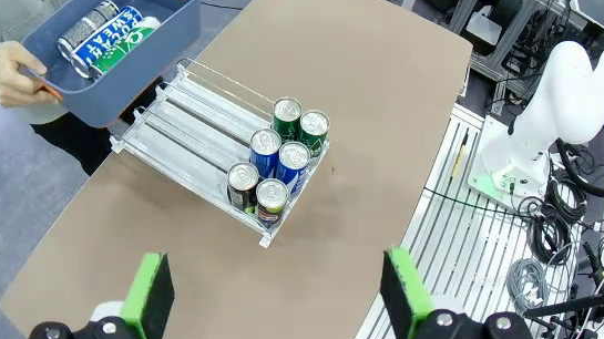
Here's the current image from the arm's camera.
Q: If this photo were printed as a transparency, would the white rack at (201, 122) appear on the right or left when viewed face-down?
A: right
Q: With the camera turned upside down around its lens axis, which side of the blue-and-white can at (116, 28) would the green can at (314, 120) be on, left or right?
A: left
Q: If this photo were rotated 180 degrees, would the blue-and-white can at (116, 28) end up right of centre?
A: yes
